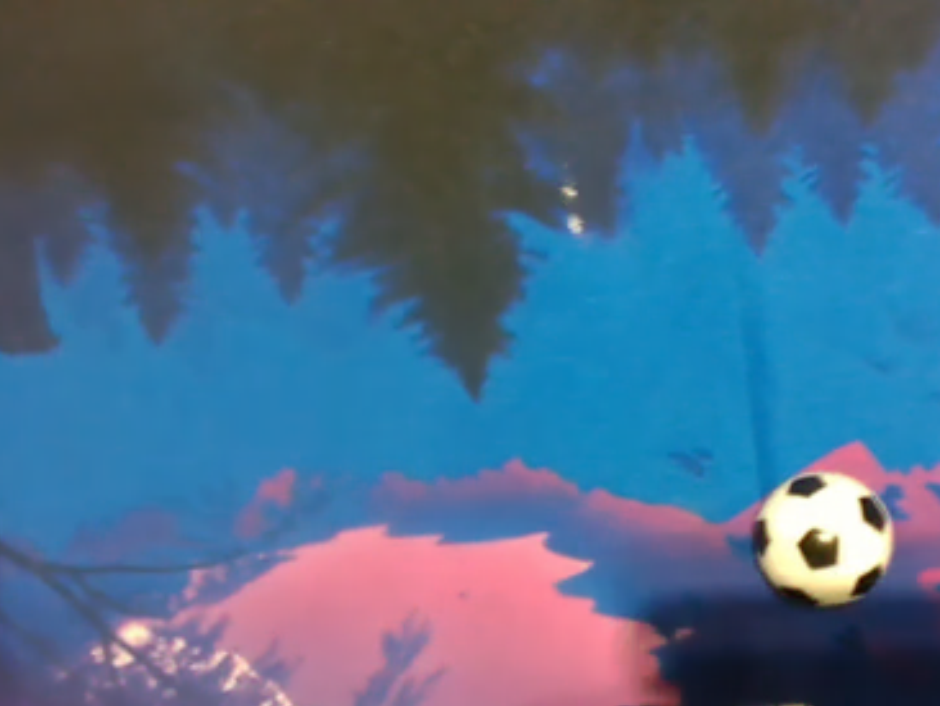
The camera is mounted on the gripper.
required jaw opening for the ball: 0.035 m
